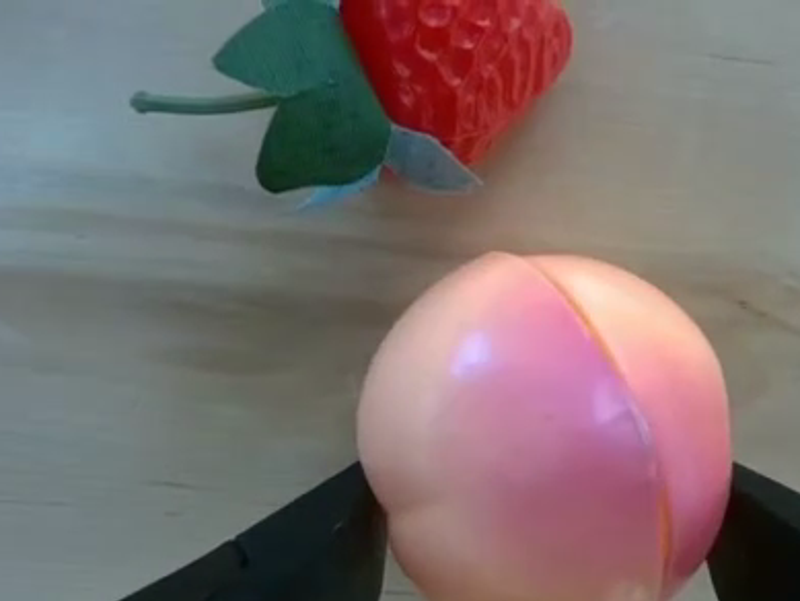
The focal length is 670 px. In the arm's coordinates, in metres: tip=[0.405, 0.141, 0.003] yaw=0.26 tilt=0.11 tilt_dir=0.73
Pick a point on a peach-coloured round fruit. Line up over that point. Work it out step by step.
Peach-coloured round fruit: at (541, 464)
Spot straight below the gripper: (558, 492)
Gap right in the image ≈ -0.007 m
Gap up in the image ≈ 0.017 m
Image right, in the arm's axes = (cos(yaw), sin(yaw)) = (cos(0.26), sin(0.26)) = (0.966, 0.257)
Image up, in the arm's axes = (-sin(yaw), cos(yaw)) = (-0.257, 0.966)
Move = gap right × image right + gap up × image up = -0.007 × (0.966, 0.257) + 0.017 × (-0.257, 0.966) = (-0.011, 0.015) m
Goal = tip + move = (0.405, 0.141) + (-0.011, 0.015) = (0.394, 0.156) m
Length of the move = √((-0.011)² + 0.015²) = 0.019 m
Lined up already (within 0.02 m)? 0.019 < 0.02, so yes
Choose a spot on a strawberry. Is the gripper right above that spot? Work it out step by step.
Strawberry: at (449, 60)
Spot straight below the gripper: (558, 492)
Gap right in the image ≈ -0.017 m
Gap up in the image ≈ 0.062 m
Image right, in the arm's axes = (cos(yaw), sin(yaw)) = (cos(0.26), sin(0.26)) = (0.966, 0.257)
Image up, in the arm's axes = (-sin(yaw), cos(yaw)) = (-0.257, 0.966)
Move = gap right × image right + gap up × image up = -0.017 × (0.966, 0.257) + 0.062 × (-0.257, 0.966) = (-0.032, 0.056) m
Goal = tip + move = (0.405, 0.141) + (-0.032, 0.056) = (0.373, 0.197) m
Length of the move = √((-0.032)² + 0.056²) = 0.064 m
Lined up (within 0.02 m)? 0.064 ≥ 0.02, so no
